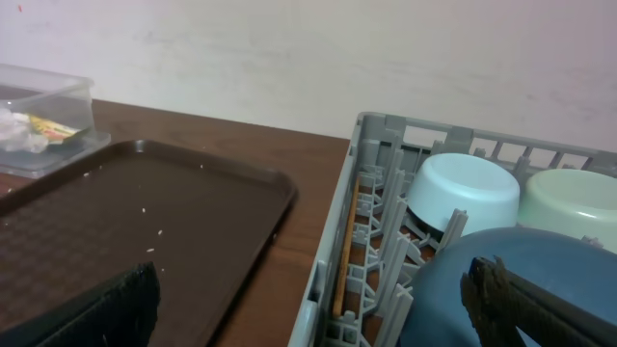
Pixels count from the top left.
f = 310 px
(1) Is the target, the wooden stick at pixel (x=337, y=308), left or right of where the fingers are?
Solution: right
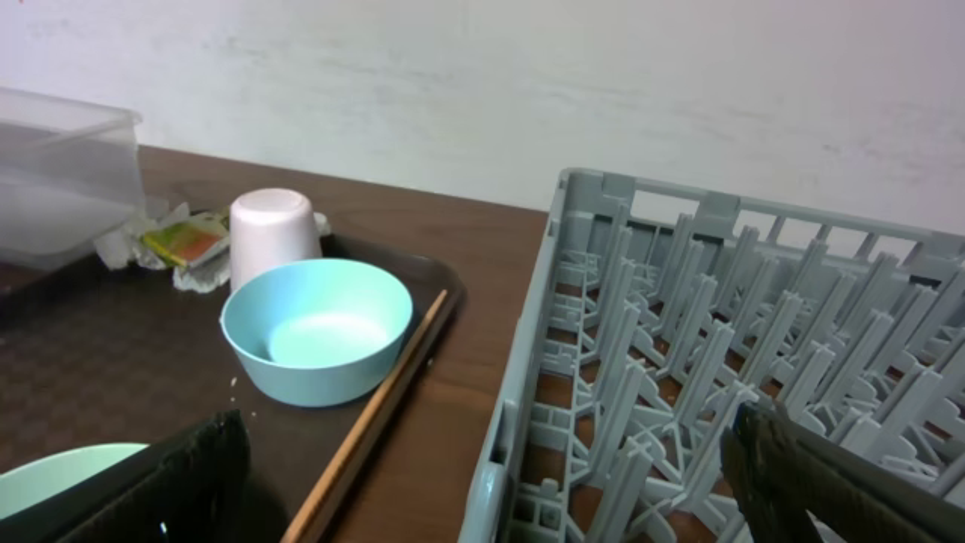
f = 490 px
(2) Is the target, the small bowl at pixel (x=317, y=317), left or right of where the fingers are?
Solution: left
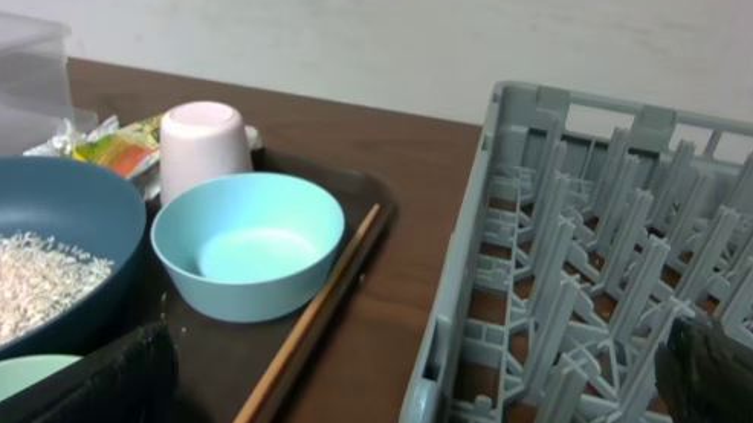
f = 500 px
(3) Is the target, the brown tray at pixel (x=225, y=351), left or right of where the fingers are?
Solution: left
